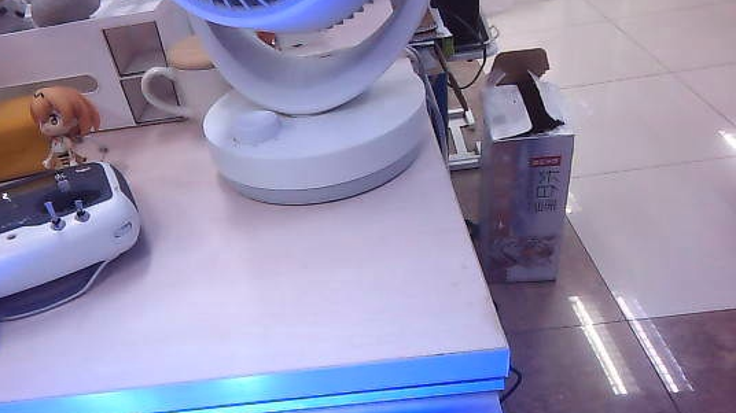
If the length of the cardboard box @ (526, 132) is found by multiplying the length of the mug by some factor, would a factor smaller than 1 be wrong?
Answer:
yes
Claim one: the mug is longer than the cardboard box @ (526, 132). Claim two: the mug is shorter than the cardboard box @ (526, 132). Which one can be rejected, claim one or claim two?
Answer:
claim one
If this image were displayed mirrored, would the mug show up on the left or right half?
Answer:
right
